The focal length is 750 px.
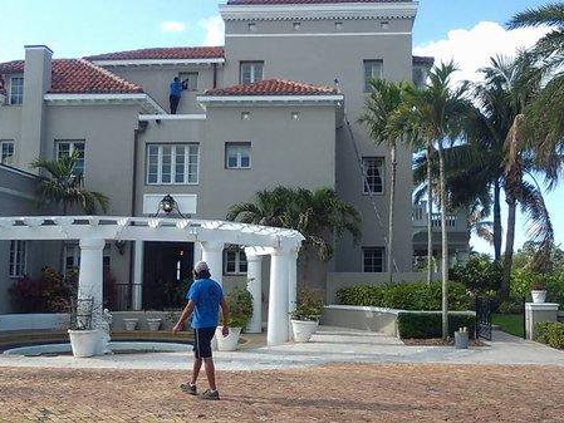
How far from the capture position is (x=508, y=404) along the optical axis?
10.3 metres

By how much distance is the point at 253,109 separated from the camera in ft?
88.2

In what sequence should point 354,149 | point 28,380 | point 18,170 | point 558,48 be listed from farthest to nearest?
point 354,149 → point 18,170 → point 558,48 → point 28,380

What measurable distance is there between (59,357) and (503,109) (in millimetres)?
24640

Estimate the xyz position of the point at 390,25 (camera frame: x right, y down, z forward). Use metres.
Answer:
(4.44, -7.64, 30.72)

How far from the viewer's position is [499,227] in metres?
35.9

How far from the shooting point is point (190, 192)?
27074 mm

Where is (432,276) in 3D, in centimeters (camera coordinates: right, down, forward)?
(536, 232, 2651)

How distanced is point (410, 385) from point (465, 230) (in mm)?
30325

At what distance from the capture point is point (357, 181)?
30.0 meters

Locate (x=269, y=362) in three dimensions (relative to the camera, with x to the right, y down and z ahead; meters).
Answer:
(-0.25, 3.00, 14.96)

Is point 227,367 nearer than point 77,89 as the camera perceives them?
Yes

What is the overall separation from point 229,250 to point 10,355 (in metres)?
11.7

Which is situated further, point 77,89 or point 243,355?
point 77,89

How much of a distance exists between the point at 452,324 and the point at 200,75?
55.2ft

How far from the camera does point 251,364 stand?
47.5 feet

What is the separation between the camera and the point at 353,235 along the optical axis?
1042 inches

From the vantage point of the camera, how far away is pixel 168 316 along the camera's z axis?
2352 cm

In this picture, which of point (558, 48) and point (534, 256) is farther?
point (534, 256)

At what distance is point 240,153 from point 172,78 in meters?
7.08

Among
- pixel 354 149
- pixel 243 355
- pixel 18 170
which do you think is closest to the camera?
pixel 243 355

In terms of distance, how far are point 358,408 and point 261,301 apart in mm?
15080

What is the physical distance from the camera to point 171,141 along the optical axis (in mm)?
27114
